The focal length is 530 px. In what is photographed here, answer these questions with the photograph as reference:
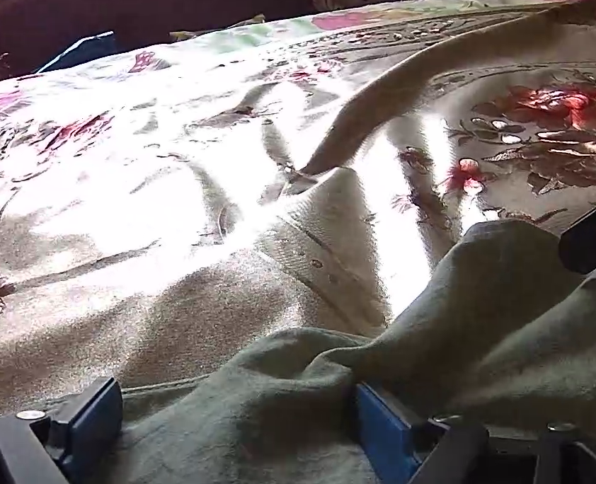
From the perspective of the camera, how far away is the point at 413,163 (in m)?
0.341

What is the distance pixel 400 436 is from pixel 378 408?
18 millimetres

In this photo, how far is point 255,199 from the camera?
0.314m

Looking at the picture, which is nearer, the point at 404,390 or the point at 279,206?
the point at 404,390

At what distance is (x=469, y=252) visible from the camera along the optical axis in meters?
0.178

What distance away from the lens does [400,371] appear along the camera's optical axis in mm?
155

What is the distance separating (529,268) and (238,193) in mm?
193

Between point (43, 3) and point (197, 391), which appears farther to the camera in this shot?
point (43, 3)

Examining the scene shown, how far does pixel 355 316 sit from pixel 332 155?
0.633 ft

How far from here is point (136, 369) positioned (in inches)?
7.15

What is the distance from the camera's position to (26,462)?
2.91 inches

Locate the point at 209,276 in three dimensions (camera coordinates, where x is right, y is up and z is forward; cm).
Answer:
(-3.7, -1.5, 22.2)

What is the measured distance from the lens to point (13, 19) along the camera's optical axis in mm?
1661

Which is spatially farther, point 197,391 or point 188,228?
point 188,228

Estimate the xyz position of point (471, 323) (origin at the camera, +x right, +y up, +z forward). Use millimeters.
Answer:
(58, -26, 165)

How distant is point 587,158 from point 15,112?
0.690 m

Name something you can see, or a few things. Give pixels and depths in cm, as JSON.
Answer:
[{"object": "shiny floral bedspread", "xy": [160, 213], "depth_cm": 30.7}]

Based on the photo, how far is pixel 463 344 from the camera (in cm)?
16.3
